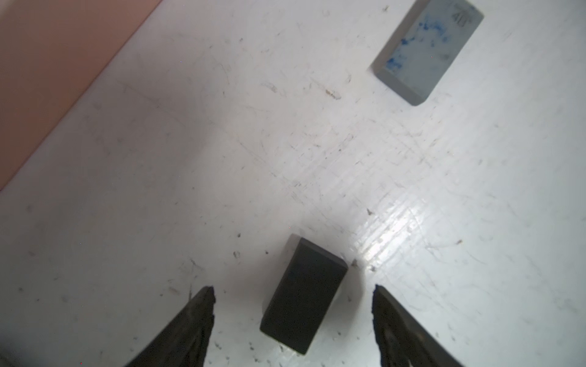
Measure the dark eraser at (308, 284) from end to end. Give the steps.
Real size: about 4.6 cm
Edges: (280, 342), (325, 250)
Apparent size = sqrt((325 - 280)^2 + (342 - 250)^2) = 102 px
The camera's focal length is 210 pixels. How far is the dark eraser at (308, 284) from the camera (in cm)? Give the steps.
Depth = focal length * real size / apparent size = 210 * 4.6 / 102 = 9.5 cm
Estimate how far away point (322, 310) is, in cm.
9.7
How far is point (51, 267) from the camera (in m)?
0.11
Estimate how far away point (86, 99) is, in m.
0.11
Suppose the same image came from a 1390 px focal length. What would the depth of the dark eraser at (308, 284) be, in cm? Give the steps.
Depth = focal length * real size / apparent size = 1390 * 4.6 / 102 = 62.7 cm
